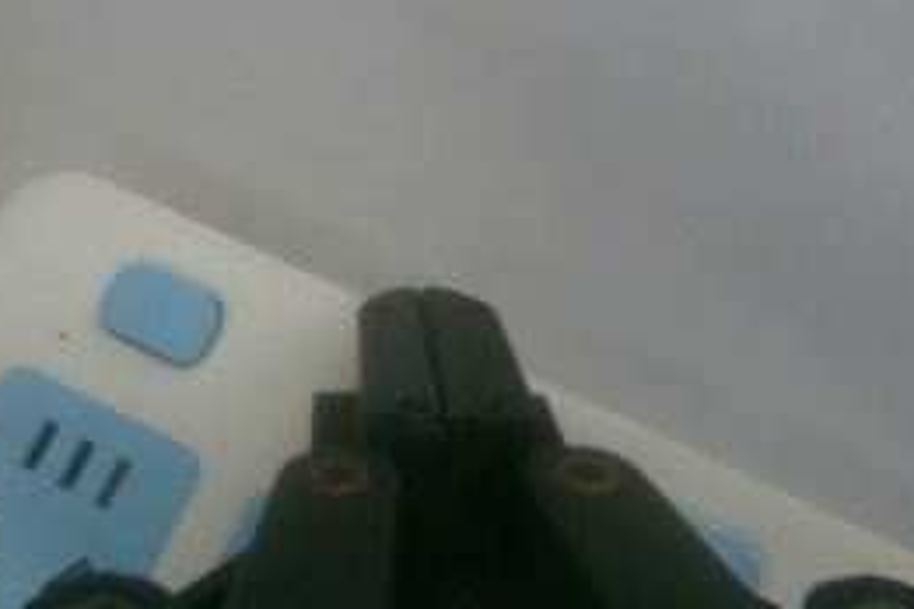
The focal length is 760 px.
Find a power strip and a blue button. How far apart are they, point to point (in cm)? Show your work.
Power strip: pixel (92, 421), depth ≈ 11.2 cm
Blue button: pixel (155, 309), depth ≈ 11.5 cm
Gap across the image ≈ 1.9 cm
Depth gap = 11.5 - 11.2 = 0.3 cm
Straight-line distance = √(gap across the image² + depth gap²) = √(1.9² + 0.3²) = 1.9 cm
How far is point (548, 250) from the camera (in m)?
0.15
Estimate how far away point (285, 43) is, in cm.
15.9
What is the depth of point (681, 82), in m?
0.16
